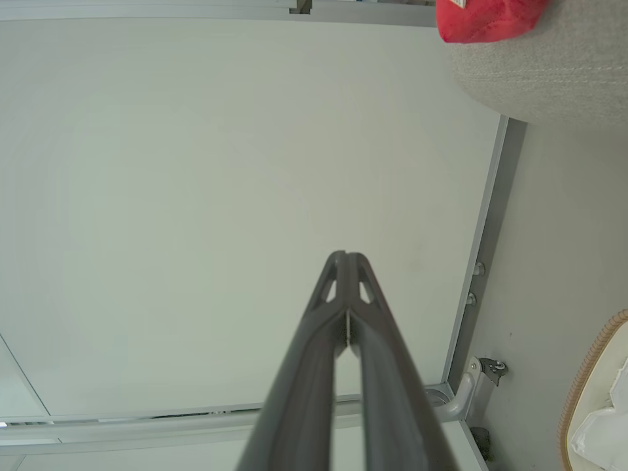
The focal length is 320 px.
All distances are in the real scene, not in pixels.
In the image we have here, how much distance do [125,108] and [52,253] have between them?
38.1 centimetres

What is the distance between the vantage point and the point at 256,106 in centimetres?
63.7

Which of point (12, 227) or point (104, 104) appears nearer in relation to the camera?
point (104, 104)

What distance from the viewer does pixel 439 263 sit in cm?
79.7

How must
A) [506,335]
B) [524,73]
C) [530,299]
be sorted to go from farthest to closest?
[506,335] → [530,299] → [524,73]

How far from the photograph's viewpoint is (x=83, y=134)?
640mm

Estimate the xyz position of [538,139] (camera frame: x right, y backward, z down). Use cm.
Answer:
(47.7, -66.0, -20.5)

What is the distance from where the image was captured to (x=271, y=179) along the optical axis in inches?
27.42

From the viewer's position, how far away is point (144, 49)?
0.588 meters

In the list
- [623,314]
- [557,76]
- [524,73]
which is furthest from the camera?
[623,314]

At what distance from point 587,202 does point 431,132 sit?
1.028ft

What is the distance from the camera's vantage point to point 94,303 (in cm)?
80.4

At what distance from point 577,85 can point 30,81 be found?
798mm

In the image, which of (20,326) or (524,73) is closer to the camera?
(524,73)

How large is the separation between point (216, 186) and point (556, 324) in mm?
756

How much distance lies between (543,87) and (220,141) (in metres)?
0.560

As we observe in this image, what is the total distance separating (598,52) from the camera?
162 mm

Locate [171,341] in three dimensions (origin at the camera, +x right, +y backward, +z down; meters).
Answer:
(-0.381, -0.868, 0.283)

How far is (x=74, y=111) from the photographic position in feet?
2.043

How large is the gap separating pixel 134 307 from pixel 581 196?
0.999 m

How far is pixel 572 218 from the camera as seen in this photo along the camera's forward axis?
566 millimetres

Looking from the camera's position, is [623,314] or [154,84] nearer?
[623,314]

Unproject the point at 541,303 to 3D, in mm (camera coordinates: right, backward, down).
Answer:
(491, -647, 145)
